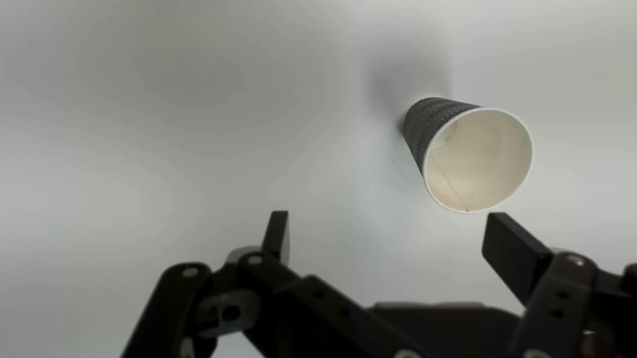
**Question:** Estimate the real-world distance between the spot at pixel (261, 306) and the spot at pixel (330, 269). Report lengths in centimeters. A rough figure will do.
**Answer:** 39 cm

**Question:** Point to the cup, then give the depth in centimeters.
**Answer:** (475, 163), 35 cm

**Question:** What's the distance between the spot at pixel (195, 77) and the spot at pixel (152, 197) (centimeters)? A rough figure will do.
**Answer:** 16 cm

